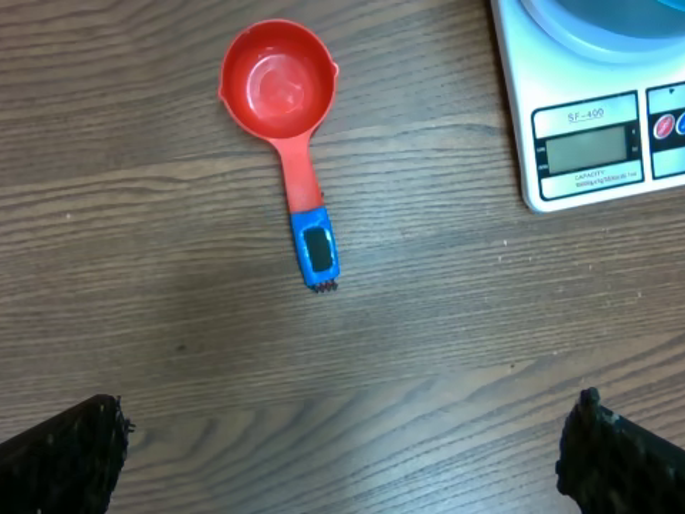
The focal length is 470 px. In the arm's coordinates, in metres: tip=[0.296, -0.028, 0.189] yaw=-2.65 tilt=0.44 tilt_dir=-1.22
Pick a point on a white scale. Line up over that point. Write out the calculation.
White scale: pixel (637, 123)
Going straight down, the gripper lands at: (329, 305)
Gap right in the image ≈ 0.187 m
Gap up in the image ≈ 0.114 m
Image right, in the arm's axes = (cos(yaw), sin(yaw)) = (cos(-2.65), sin(-2.65)) = (-0.882, -0.472)
Image up, in the arm's axes = (-sin(yaw), cos(yaw)) = (0.472, -0.882)
Move = gap right * image right + gap up * image up = 0.187 * (-0.882, -0.472) + 0.114 * (0.472, -0.882) = (-0.111, -0.189) m
New position = tip + move = (0.296, -0.028) + (-0.111, -0.189) = (0.185, -0.217) m
Length of the move = sqrt((-0.111)^2 + (-0.189)^2) = 0.219 m
Lined up before the move (within 0.02 m)? 0.219 >= 0.02, so no
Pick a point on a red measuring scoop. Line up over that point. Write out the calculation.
Red measuring scoop: pixel (278, 76)
Going straight down, the gripper lands at: (329, 305)
Gap right in the image ≈ -0.031 m
Gap up in the image ≈ 0.138 m
Image right, in the arm's axes = (cos(yaw), sin(yaw)) = (cos(-2.65), sin(-2.65)) = (-0.882, -0.472)
Image up, in the arm's axes = (-sin(yaw), cos(yaw)) = (0.472, -0.882)
Move = gap right * image right + gap up * image up = -0.031 * (-0.882, -0.472) + 0.138 * (0.472, -0.882) = (0.092, -0.107) m
New position = tip + move = (0.296, -0.028) + (0.092, -0.107) = (0.388, -0.135) m
Length of the move = sqrt(0.092^2 + (-0.107)^2) = 0.141 m
Lined up before the move (within 0.02 m)? 0.141 >= 0.02, so no
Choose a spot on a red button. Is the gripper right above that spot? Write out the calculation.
Red button: pixel (665, 123)
Going straight down, the gripper lands at: (329, 305)
Gap right in the image ≈ 0.206 m
Gap up in the image ≈ 0.115 m
Image right, in the arm's axes = (cos(yaw), sin(yaw)) = (cos(-2.65), sin(-2.65)) = (-0.882, -0.472)
Image up, in the arm's axes = (-sin(yaw), cos(yaw)) = (0.472, -0.882)
Move = gap right * image right + gap up * image up = 0.206 * (-0.882, -0.472) + 0.115 * (0.472, -0.882) = (-0.127, -0.199) m
New position = tip + move = (0.296, -0.028) + (-0.127, -0.199) = (0.169, -0.227) m
Length of the move = sqrt((-0.127)^2 + (-0.199)^2) = 0.236 m
Lined up (within 0.02 m)? 0.236 >= 0.02, so no
